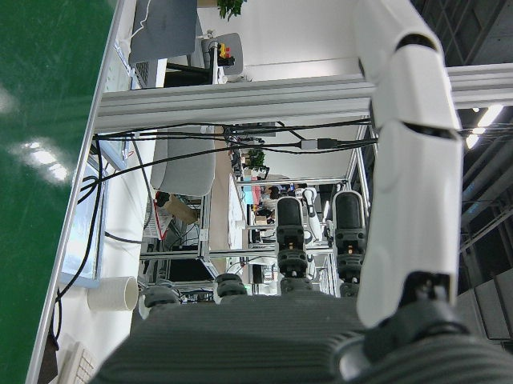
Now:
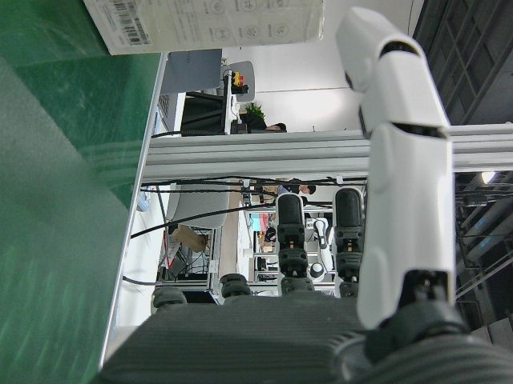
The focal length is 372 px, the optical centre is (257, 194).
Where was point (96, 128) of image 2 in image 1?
[44, 60]
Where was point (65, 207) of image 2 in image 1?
[16, 117]
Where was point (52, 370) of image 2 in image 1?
[11, 241]
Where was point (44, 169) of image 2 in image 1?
out of view
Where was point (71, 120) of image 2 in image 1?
[18, 48]
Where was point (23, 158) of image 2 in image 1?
out of view
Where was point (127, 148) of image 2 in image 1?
[79, 84]
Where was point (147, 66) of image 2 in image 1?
[98, 16]
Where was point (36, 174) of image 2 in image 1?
out of view
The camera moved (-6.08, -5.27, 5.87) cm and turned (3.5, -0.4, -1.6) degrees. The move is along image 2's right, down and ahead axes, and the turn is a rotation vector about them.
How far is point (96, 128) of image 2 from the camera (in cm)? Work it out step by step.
Match in image 1: (44, 60)
Lens distortion: small
Corrected for the turn = (44, 60) rotated by (-3.5, 0.4, 1.6) degrees = (55, 80)
Parallax in y = 80 - 128 = -48 px
Pixels from centre = 80 - 194 = -114 px
Depth = (focal length * move down - pixels from centre * move ahead) / parallax = (372 * (-5.27) - (-114) * 5.87) / (-48) = (-1960.44 - (-669.18)) / (-48) = -1291.26 / (-48) = 26.9 cm
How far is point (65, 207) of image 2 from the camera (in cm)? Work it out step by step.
Match in image 1: (16, 117)
Lens distortion: small
Corrected for the turn = (16, 117) rotated by (-3.5, 0.4, 1.6) degrees = (24, 134)
Parallax in y = 134 - 207 = -73 px
Pixels from centre = 134 - 194 = -60 px
Depth = (focal length * move down - pixels from centre * move ahead) / parallax = (372 * (-5.27) - (-60) * 5.87) / (-73) = (-1960.44 - (-352.2)) / (-73) = -1608.24 / (-73) = 22.0 cm
